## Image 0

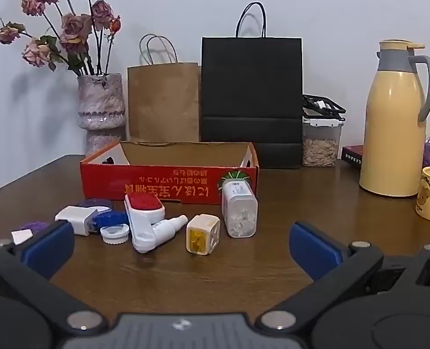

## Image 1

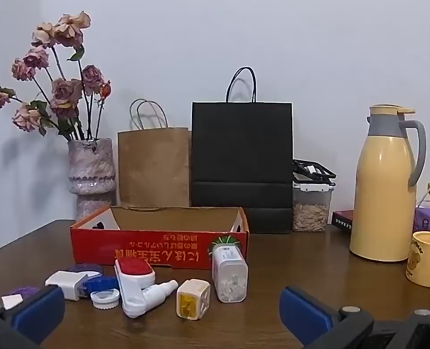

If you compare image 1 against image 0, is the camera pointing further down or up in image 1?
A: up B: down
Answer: A
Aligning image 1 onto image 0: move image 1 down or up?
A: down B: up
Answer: B
